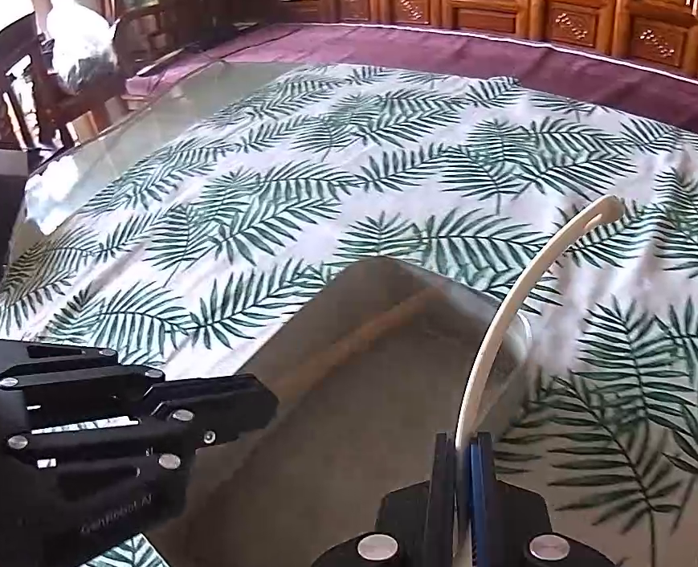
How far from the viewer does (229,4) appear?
65.12 inches

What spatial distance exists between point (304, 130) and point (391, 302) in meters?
0.346

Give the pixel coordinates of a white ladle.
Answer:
(505,325)

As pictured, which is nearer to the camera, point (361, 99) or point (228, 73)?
point (361, 99)

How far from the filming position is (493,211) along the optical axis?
0.400 m

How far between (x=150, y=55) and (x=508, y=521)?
6.104ft

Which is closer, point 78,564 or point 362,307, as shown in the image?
point 78,564

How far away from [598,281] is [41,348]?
1.129 ft

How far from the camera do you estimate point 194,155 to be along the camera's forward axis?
0.603m

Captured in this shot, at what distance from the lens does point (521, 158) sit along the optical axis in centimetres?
45.2

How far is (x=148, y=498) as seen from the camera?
4.84 inches

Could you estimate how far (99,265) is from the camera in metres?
0.470

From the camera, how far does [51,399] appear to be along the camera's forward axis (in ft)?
0.529

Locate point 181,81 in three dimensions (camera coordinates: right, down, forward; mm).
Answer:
(-353, -404, 905)

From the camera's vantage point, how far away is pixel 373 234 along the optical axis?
40.2 cm

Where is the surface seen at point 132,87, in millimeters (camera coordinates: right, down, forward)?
(-752, -652, 1456)

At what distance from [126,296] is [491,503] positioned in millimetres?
406

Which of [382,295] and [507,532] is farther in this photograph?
[382,295]
